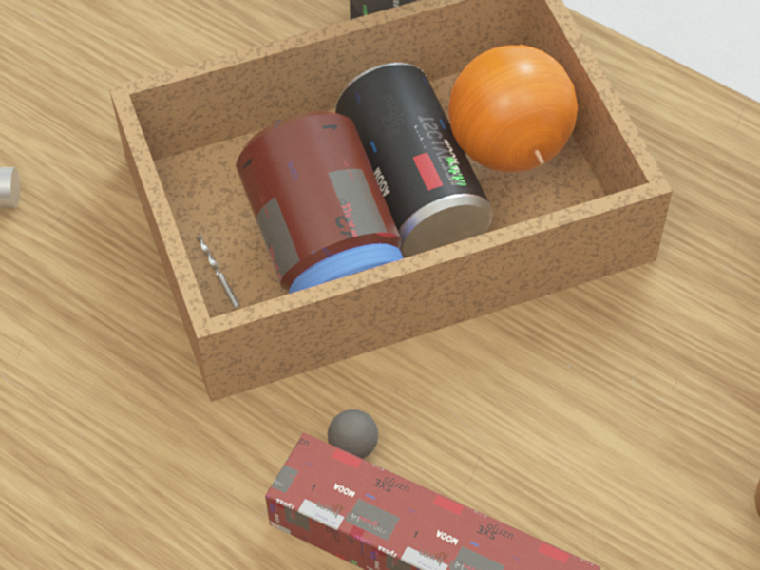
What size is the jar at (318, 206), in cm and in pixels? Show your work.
True size ~ 10.5 cm
Edges: (286, 119), (345, 276)
Size in pixels = sqrt((345 - 286)**2 + (276 - 119)**2) = 168 px
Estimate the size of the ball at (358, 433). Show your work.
True size ~ 2.8 cm
Edges: (332, 421), (376, 441)
Size in pixels = sqrt((376 - 332)**2 + (441 - 421)**2) = 48 px
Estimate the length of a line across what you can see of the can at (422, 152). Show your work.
True size ~ 5.6 cm
Edges: (374, 175), (454, 138)
Size in pixels = sqrt((454 - 374)**2 + (175 - 138)**2) = 88 px
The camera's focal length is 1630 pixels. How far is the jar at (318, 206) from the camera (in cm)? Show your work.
Distance = focal length * true size / size in pixels = 1630 * 10.5 / 168 = 101.9 cm
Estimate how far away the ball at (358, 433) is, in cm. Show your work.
Distance = focal length * true size / size in pixels = 1630 * 2.8 / 48 = 95.1 cm
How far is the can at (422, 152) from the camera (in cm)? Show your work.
Distance = focal length * true size / size in pixels = 1630 * 5.6 / 88 = 103.7 cm
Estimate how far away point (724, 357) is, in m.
1.008
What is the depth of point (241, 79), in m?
1.059
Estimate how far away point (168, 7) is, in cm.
117.5
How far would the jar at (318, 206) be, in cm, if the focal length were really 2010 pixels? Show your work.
Distance = focal length * true size / size in pixels = 2010 * 10.5 / 168 = 125.6 cm
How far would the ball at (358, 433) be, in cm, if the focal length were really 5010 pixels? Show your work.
Distance = focal length * true size / size in pixels = 5010 * 2.8 / 48 = 292.2 cm
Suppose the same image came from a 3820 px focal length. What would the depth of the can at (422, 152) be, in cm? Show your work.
Distance = focal length * true size / size in pixels = 3820 * 5.6 / 88 = 243.1 cm
